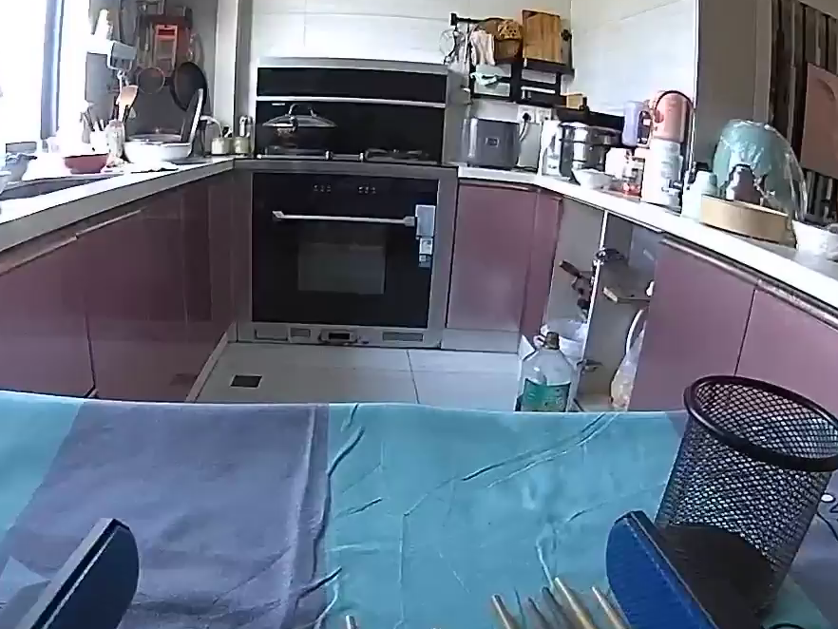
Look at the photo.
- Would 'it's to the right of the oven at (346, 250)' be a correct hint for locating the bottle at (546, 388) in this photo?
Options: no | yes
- yes
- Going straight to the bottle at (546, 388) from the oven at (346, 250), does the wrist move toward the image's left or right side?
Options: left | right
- right
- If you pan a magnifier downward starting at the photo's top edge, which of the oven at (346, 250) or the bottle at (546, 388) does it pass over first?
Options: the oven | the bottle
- the oven
